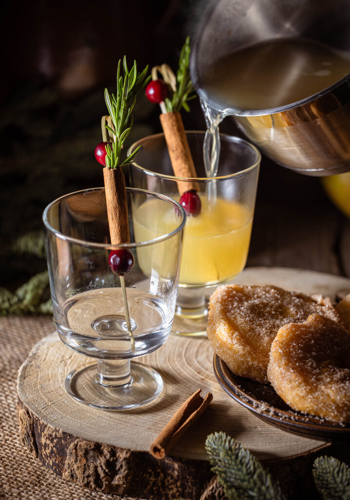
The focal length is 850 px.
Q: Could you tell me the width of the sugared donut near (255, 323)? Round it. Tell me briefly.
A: Approximately 7 centimetres.
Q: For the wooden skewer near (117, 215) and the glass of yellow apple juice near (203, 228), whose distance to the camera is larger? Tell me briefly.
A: The glass of yellow apple juice is deeper.
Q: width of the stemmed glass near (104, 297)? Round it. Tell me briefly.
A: 7 centimetres wide.
